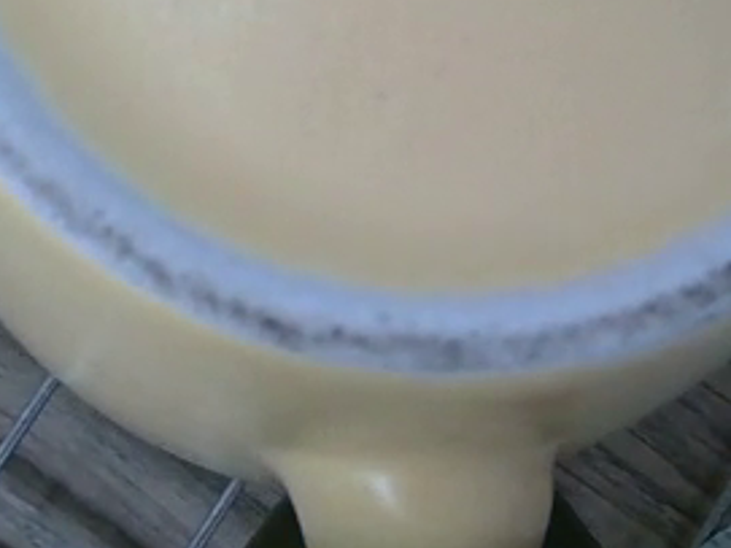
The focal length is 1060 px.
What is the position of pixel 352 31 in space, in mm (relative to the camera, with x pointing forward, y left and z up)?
(63, 1, 15)

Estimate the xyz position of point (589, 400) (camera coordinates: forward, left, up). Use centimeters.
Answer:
(6.6, -1.4, -0.8)

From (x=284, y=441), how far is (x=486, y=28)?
0.029 meters

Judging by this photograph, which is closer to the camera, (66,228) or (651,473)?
(66,228)

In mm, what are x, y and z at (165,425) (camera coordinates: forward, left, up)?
(76, 14, -10)

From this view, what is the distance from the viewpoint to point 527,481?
0.231 ft

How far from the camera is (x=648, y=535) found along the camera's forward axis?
172 mm

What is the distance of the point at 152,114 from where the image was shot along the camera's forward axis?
0.061m

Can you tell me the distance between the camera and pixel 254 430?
0.070 m

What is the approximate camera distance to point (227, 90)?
0.204 ft

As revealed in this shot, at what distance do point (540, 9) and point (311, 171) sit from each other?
18mm

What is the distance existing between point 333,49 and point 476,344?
2.0 cm

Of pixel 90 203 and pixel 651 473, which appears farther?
pixel 651 473

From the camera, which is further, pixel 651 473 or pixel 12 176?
pixel 651 473

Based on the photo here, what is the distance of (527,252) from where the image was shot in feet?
0.204

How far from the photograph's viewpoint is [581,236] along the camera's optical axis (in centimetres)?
6.3

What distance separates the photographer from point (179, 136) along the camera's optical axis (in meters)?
0.061

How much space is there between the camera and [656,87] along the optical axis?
0.211ft

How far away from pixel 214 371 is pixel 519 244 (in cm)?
2.0

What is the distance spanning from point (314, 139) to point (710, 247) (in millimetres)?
25
